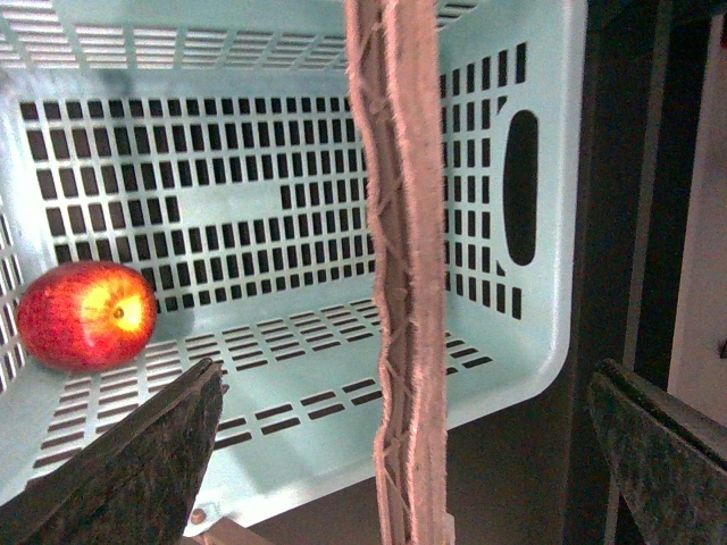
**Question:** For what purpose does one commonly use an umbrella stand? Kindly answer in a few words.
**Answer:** Holding umbrellas when not in use

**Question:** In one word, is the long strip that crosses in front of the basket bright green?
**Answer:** Pink

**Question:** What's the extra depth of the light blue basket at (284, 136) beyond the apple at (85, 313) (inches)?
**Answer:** 4.1 inches

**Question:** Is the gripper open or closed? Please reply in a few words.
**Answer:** The gripper is open

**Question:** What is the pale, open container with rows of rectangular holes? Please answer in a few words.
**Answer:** A plastic basket

